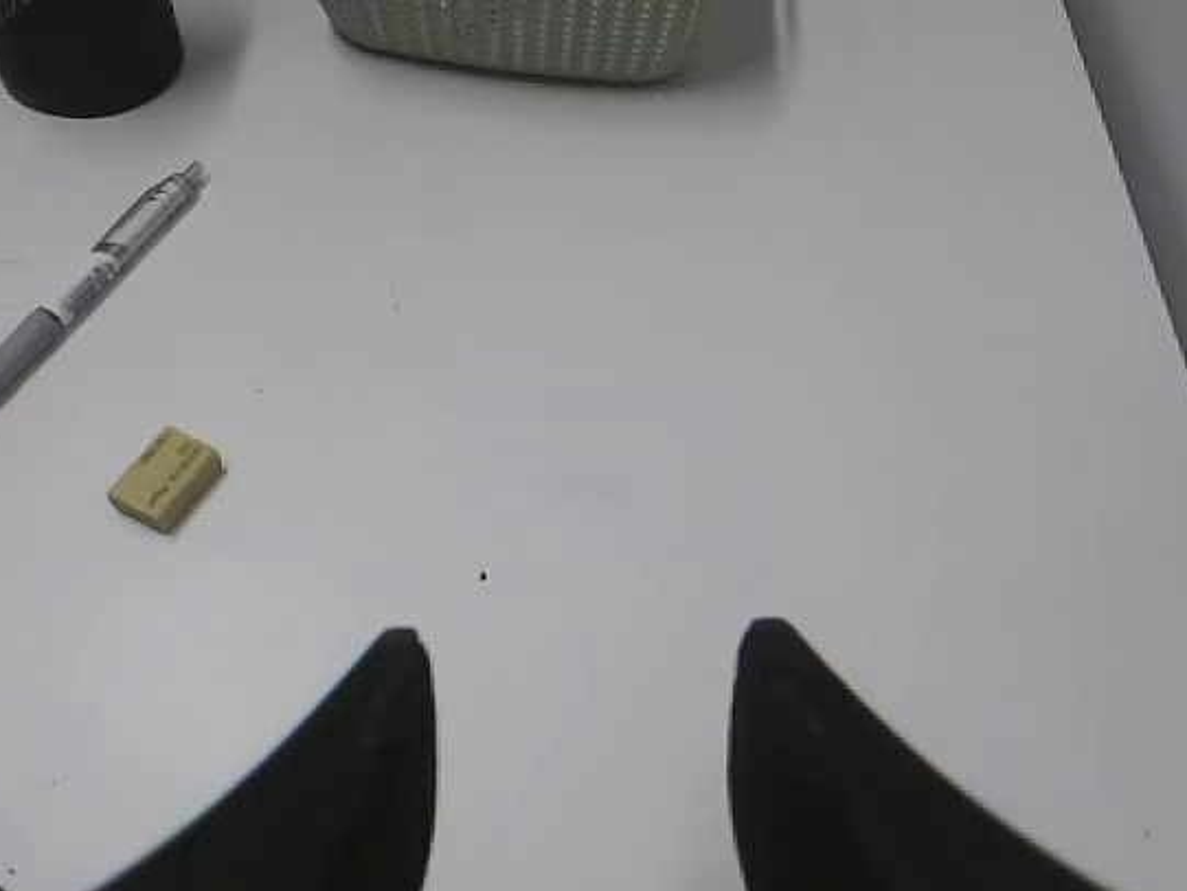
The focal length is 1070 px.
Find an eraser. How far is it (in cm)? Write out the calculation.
Pixel: (165, 481)
Edges: (135, 519), (203, 439)
Size in pixels = √((203 - 135)² + (519 - 439)²) = 105 px
Real size ≈ 3.4 cm
Depth = focal length · real size / size in pixels = 1070 · 3.4 / 105 = 34.6 cm
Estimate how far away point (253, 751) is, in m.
0.320
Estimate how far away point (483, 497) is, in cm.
37.1
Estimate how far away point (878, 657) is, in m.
0.354
